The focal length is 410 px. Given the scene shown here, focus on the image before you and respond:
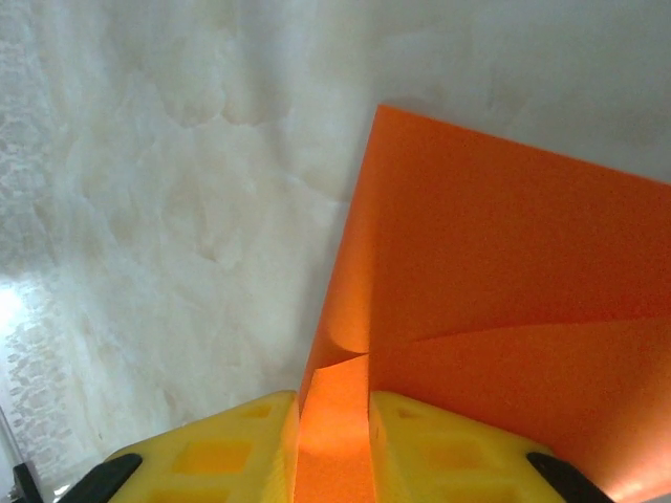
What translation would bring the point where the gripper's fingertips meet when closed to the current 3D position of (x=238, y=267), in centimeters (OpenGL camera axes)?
(-3.0, 3.2, -3.1)

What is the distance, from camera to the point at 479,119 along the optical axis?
7.1 centimetres

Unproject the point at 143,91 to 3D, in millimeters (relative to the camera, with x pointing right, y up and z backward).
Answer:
(-70, 60, -149)

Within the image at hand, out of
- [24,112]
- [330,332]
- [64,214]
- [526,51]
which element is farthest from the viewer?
[24,112]

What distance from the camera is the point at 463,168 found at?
0.070 m

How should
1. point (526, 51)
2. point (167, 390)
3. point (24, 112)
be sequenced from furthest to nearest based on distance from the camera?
point (24, 112)
point (167, 390)
point (526, 51)

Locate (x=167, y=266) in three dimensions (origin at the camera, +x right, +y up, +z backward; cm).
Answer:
(-6.4, -0.4, -15.6)

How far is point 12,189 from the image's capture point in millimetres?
308

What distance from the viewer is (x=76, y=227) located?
8.68 inches

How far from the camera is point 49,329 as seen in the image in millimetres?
290

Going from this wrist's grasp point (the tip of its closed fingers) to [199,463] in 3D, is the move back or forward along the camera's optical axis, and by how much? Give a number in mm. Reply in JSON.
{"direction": "back", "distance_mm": 24}

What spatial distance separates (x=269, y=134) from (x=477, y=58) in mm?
56

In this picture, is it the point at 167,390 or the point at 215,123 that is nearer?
the point at 215,123

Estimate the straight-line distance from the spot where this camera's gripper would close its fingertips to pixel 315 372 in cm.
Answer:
1.2

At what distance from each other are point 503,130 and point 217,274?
96mm

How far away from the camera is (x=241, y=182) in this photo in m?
0.117

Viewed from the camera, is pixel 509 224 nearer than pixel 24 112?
Yes

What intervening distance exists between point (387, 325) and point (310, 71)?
0.060m

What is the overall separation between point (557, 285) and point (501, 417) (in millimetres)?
26

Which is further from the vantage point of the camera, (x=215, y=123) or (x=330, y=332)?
(x=215, y=123)

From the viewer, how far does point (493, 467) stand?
0.201 feet

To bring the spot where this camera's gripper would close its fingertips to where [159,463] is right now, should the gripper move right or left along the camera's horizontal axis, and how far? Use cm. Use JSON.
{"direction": "left", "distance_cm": 2.7}

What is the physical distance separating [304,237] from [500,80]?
0.056 m

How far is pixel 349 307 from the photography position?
0.298 feet

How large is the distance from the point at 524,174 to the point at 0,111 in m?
0.370

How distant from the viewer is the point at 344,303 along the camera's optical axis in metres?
0.092

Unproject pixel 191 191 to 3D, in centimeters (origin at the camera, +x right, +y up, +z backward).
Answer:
(-4.8, 2.1, -13.6)
